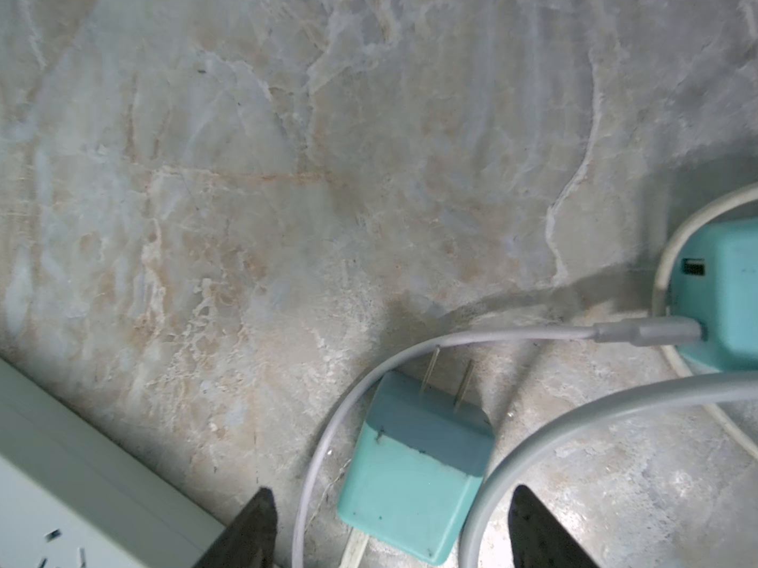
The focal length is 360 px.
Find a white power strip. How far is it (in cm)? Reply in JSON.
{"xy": [28, 482], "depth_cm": 13.7}
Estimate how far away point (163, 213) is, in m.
0.147
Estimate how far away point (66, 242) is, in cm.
15.5
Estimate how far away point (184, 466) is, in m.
0.158
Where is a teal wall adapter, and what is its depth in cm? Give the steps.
Pixel: (424, 446)
Endpoints: (361, 431), (483, 476)
Apparent size = √((483 − 361)² + (476 − 431)²) = 130 px
Actual size ≈ 4.2 cm
Distance from the camera = focal length × actual size / apparent size = 360 × 4.2 / 130 = 11.6 cm
